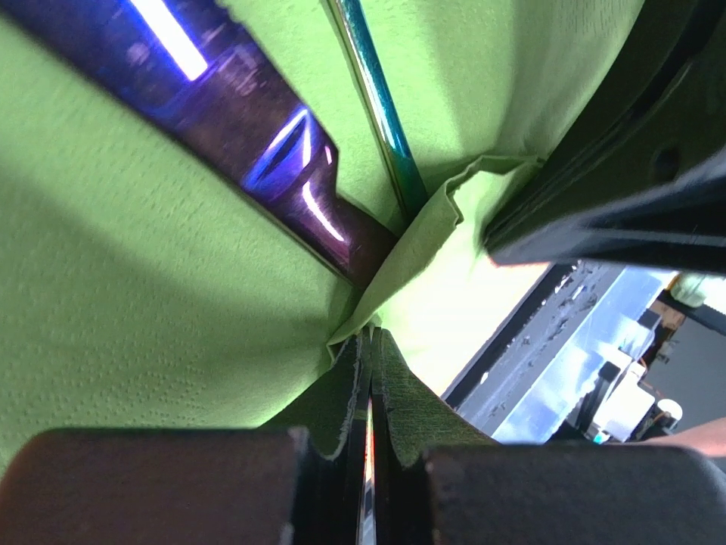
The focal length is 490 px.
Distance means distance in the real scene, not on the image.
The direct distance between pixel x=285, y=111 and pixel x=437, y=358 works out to 0.148 meters.
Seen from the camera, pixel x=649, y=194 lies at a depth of 0.111 meters.
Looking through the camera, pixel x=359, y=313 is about 0.139 meters away.
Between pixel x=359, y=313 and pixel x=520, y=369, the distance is 0.227 meters.
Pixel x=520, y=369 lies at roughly 0.331 meters from the camera.
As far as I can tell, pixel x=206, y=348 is 0.108 meters from the camera.
